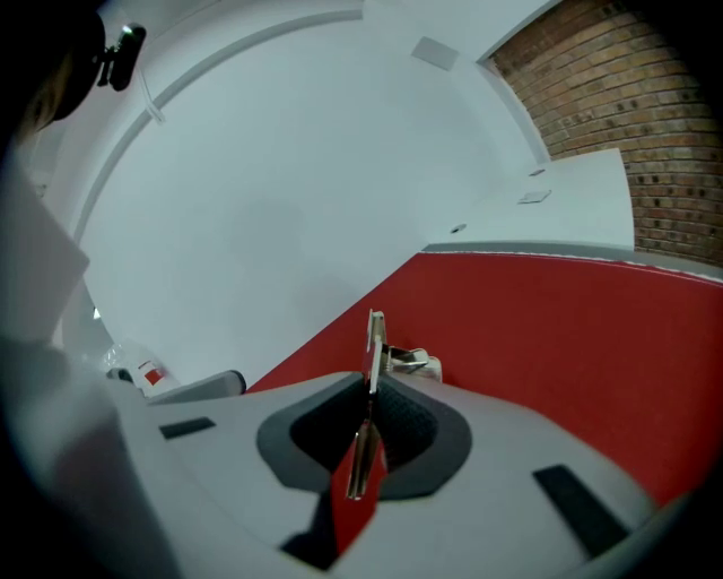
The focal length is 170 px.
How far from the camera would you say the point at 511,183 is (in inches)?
23.02

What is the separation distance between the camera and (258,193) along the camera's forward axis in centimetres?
48.9

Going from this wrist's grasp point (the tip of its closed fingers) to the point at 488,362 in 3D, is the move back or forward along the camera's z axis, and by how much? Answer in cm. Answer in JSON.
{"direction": "forward", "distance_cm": 7.2}

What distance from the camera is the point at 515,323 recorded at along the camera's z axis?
189 millimetres

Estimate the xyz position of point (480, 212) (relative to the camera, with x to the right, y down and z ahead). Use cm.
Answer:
(45.6, -30.1, 56.7)

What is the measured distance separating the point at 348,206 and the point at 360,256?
183mm

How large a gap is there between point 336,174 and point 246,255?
1.379 feet

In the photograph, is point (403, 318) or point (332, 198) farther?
point (332, 198)

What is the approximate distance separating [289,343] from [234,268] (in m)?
0.343

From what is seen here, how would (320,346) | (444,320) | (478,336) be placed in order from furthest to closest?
(320,346), (444,320), (478,336)

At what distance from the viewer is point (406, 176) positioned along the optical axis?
23.08 inches

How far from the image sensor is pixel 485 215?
517 mm

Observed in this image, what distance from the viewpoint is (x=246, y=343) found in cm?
57.1

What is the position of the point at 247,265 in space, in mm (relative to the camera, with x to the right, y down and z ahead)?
(-409, -80, 526)

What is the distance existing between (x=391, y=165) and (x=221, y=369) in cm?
108.0

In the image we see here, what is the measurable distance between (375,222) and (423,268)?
24.4 centimetres

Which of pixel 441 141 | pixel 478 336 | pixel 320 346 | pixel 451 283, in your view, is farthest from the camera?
pixel 441 141

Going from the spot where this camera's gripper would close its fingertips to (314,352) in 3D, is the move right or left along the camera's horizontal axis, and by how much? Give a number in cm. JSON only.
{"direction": "left", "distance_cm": 15.6}

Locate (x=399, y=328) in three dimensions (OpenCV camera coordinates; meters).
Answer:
(0.074, 0.087, 0.360)

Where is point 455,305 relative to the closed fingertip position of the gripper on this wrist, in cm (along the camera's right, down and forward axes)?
(17.8, -2.0, 19.4)

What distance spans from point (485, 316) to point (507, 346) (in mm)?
70

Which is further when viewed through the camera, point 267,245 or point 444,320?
point 267,245

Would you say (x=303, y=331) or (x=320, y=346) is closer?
(x=320, y=346)

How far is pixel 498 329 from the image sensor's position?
7.97 inches

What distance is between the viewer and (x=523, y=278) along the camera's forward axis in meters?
0.230

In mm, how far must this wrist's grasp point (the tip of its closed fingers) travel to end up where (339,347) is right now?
365

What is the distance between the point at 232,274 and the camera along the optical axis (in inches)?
20.33
